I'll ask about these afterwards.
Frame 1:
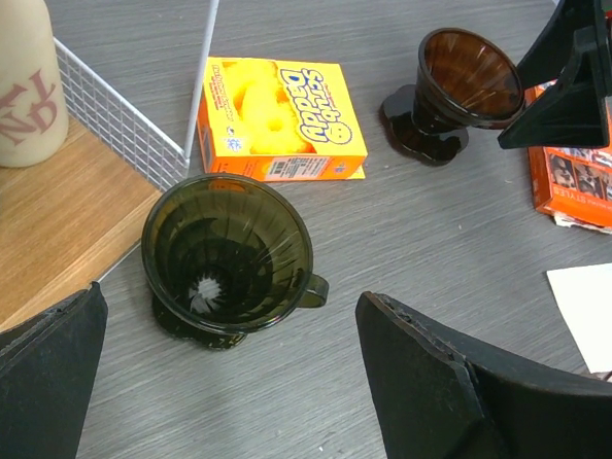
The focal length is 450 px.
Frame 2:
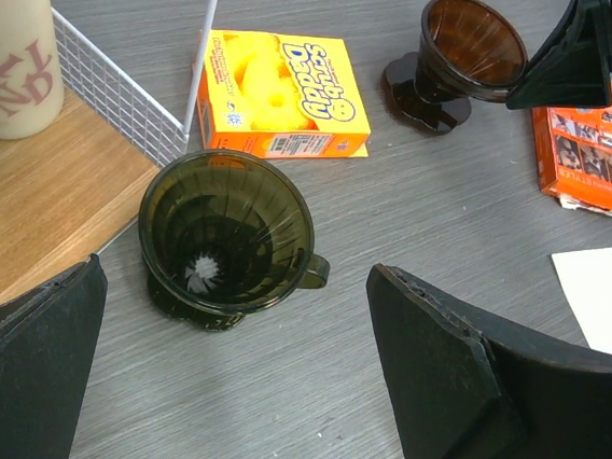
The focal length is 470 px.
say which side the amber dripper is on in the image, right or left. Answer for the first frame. right
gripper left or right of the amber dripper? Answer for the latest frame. left
